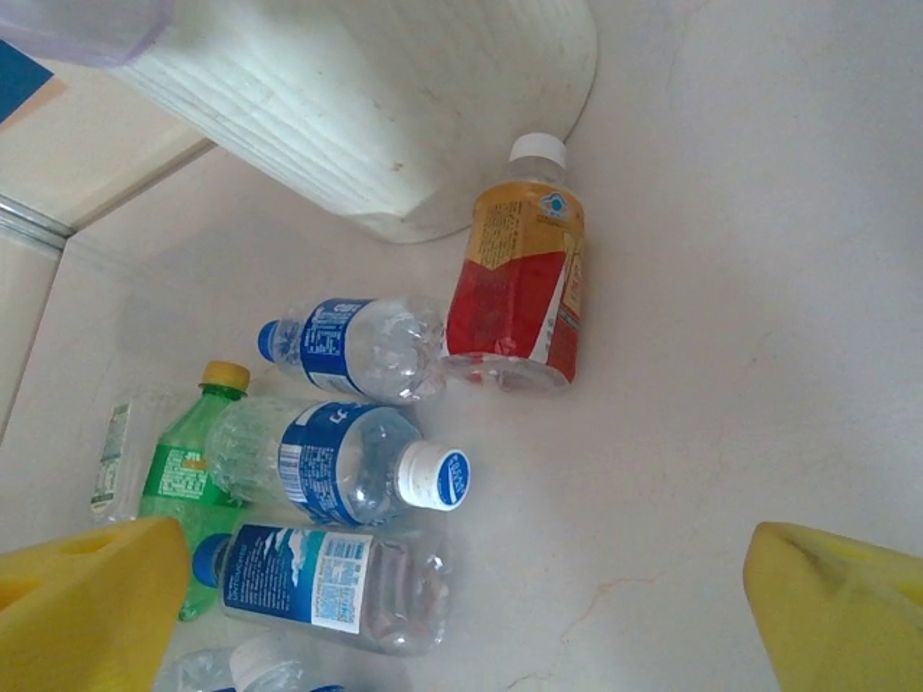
How far forward along the tool axis does the red-labelled bottle seen at (519, 281) sit relative to the gripper's fingertips?
A: 11.6 cm
B: 8.0 cm
C: 5.6 cm
D: 16.8 cm
D
How far apart sideways are the gripper tips and the red-labelled bottle seen at (519, 281), and in what direction?
A: left by 2.4 cm
B: right by 2.4 cm
B
